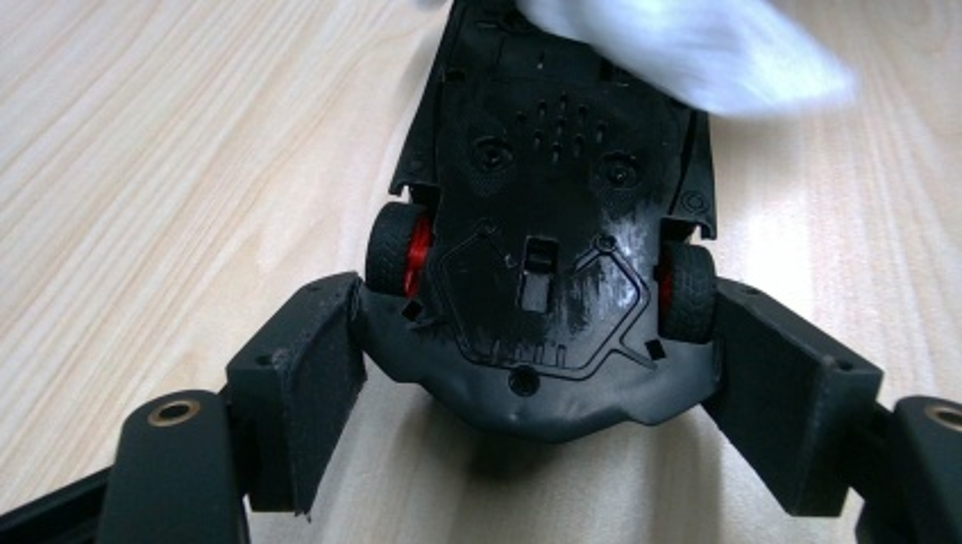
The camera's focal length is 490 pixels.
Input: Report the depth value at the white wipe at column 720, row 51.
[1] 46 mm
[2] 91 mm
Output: [2]
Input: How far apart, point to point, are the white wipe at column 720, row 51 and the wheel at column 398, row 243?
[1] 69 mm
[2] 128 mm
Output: [1]
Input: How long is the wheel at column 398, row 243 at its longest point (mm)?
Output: 16 mm
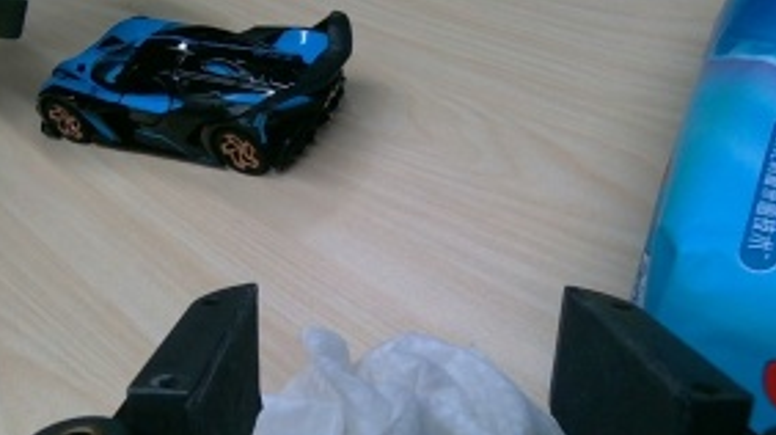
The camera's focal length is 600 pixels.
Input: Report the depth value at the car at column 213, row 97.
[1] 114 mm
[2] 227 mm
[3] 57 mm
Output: [2]
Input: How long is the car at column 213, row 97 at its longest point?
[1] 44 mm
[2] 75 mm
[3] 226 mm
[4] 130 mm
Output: [4]
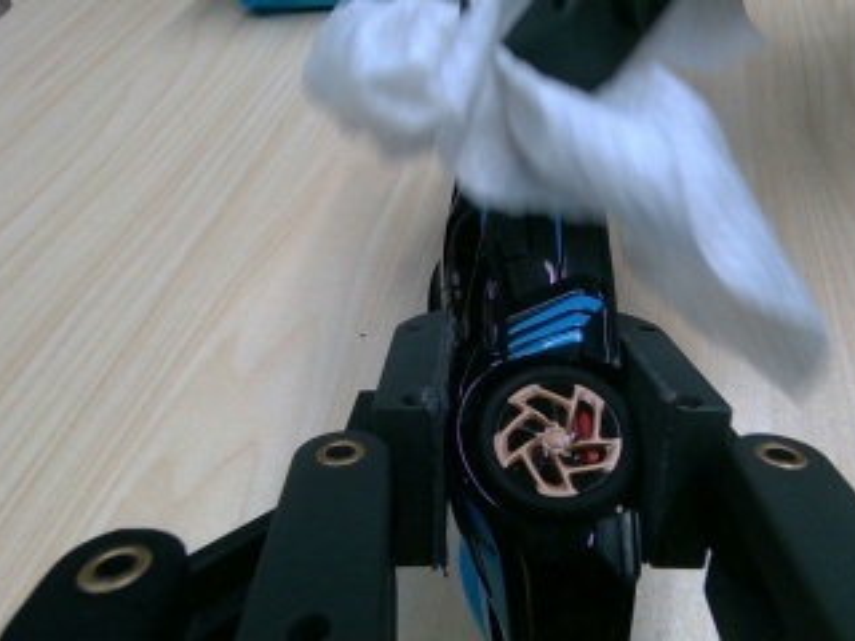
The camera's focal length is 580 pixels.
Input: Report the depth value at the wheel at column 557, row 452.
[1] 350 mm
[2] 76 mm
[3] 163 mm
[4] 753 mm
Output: [2]
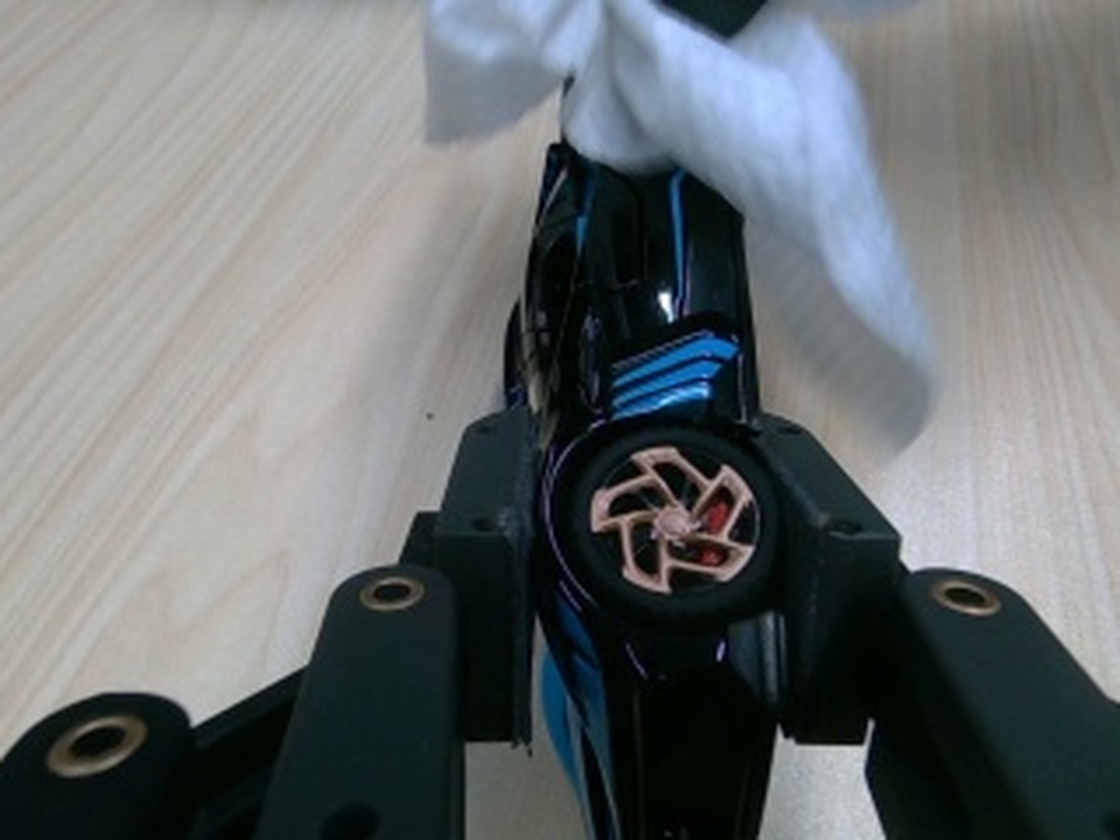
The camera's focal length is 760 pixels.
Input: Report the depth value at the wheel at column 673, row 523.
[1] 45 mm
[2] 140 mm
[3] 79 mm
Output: [3]
